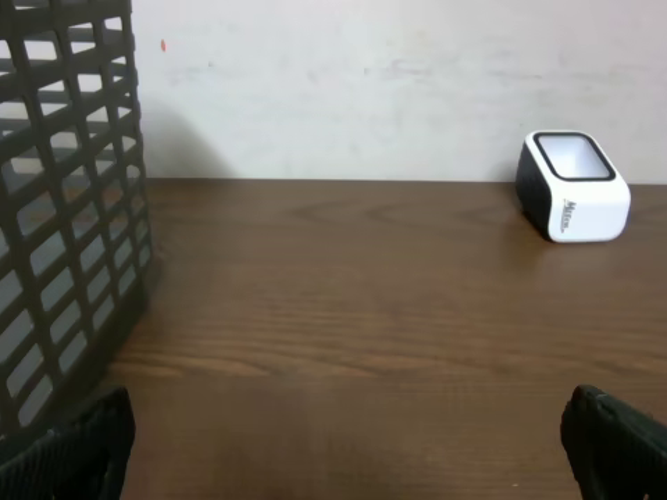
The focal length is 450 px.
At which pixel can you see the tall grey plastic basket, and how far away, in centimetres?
(24, 209), 23 centimeters
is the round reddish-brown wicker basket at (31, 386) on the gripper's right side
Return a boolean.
No round reddish-brown wicker basket in view, so I can't say.
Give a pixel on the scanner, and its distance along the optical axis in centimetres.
(571, 184), 46 centimeters
